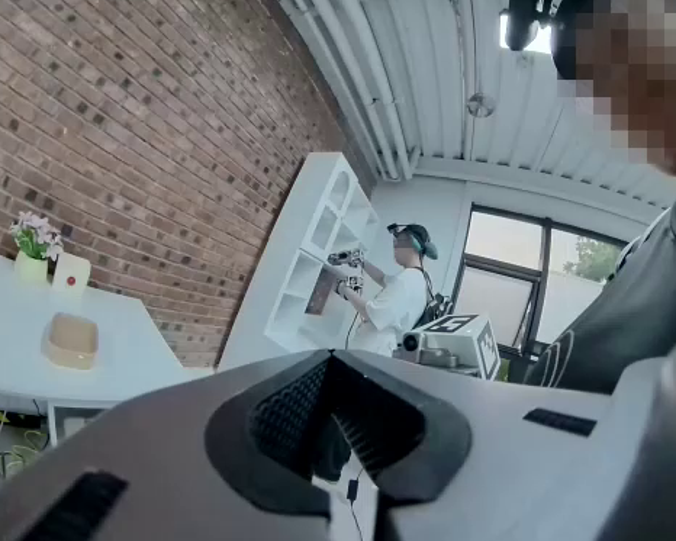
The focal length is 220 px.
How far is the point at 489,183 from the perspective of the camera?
1978mm

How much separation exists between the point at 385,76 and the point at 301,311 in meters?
1.68

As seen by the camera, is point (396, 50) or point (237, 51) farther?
point (396, 50)

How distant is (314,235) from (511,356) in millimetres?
2208

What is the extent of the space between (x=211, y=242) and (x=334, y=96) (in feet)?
4.89

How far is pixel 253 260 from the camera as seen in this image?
1.30 m

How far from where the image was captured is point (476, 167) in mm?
2017

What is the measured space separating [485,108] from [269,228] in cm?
166.4

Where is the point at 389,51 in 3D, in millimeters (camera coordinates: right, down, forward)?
(417, -1696, 1187)

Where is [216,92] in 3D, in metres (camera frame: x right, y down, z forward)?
(-0.584, -0.834, 0.752)

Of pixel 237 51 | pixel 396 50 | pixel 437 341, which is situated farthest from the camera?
pixel 396 50

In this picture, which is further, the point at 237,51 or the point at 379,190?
the point at 379,190

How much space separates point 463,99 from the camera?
1.39m

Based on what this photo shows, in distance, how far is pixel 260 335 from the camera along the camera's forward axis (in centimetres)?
112.1

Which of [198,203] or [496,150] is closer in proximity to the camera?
[198,203]

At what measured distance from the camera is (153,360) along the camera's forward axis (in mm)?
476

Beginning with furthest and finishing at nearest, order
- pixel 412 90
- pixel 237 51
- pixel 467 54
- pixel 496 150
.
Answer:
1. pixel 496 150
2. pixel 412 90
3. pixel 467 54
4. pixel 237 51

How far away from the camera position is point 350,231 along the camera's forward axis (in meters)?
1.60

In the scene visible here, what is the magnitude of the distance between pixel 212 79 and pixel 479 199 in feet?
8.34

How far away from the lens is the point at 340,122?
1620mm

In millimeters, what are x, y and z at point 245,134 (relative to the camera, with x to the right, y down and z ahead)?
(-498, -720, 976)

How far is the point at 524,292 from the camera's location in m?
1.88

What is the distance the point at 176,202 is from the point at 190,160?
0.20m
